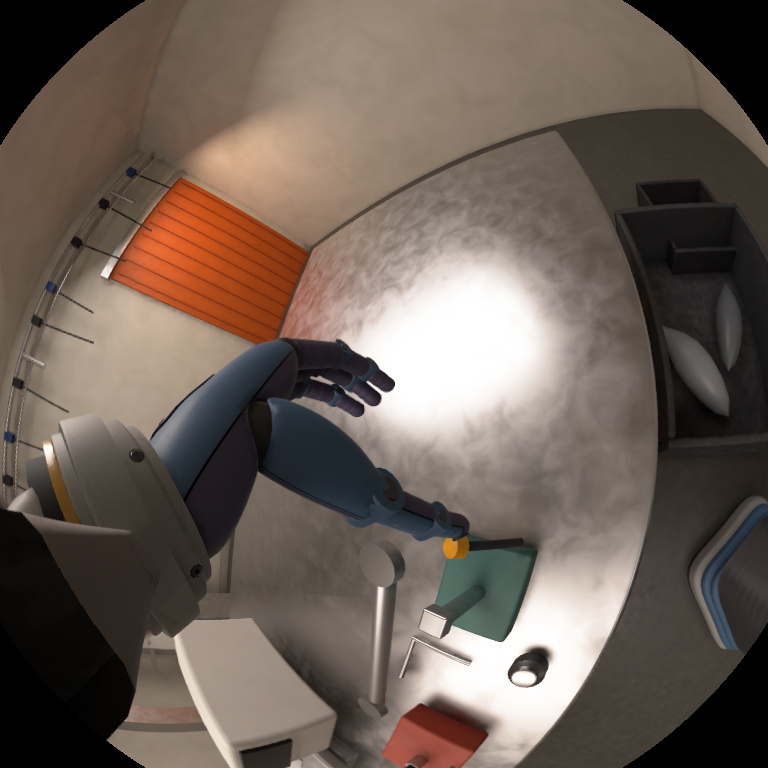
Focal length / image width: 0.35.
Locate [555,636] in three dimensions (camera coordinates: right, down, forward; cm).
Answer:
(22.9, 33.8, 19.7)

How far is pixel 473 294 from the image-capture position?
487 millimetres

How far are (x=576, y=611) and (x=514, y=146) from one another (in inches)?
41.64

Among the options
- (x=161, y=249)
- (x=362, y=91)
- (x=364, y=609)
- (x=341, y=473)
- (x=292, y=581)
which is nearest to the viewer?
(x=341, y=473)

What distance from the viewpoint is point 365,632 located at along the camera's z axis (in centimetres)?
38.4

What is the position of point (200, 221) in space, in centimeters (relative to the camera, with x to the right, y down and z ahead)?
(-252.9, -223.9, 268.3)

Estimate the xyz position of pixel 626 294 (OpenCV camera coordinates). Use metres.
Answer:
(0.367, -0.135, 0.280)

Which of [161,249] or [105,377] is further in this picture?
[161,249]

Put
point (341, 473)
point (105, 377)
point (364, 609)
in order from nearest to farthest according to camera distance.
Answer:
point (341, 473) < point (364, 609) < point (105, 377)

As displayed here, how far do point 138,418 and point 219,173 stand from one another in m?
3.420

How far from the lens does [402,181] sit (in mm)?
2636

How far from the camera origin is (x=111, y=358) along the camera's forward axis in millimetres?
2009

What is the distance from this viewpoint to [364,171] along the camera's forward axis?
8.397ft

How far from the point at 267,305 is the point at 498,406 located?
3816mm

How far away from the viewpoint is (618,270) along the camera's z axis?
11.57 inches

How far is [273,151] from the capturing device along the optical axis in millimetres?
2270

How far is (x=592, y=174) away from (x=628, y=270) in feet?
6.029

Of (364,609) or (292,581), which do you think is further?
(292,581)

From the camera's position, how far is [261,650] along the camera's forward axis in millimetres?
421

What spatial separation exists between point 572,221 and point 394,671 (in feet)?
3.021

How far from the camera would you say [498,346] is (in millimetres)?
420

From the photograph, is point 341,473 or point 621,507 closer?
point 341,473

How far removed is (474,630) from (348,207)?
4.070 metres
